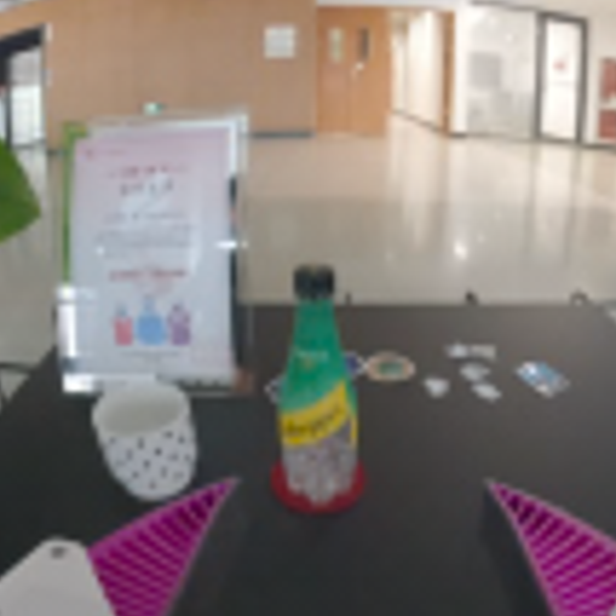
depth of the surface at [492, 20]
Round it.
It's 618 cm away.

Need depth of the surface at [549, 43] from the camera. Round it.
The camera is 623 cm from the surface at [549, 43].

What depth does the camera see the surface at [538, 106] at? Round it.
The depth is 666 cm.

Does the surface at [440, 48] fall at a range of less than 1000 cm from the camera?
yes

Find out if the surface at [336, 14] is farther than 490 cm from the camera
yes

